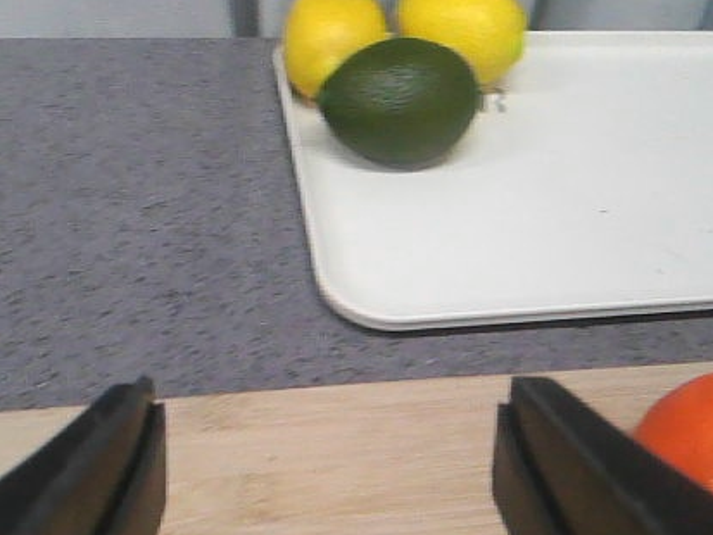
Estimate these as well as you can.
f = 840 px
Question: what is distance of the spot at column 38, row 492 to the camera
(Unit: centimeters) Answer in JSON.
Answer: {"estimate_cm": 8.4}

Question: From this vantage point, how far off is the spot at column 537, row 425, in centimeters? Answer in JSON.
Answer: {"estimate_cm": 10.8}

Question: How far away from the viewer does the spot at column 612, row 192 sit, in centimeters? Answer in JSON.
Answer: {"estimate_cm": 46.8}

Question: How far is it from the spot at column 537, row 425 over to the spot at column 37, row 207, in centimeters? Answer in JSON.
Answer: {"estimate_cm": 35.8}

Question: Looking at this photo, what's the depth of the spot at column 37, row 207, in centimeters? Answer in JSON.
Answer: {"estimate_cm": 41.3}

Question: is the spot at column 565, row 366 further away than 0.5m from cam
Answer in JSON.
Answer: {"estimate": false}

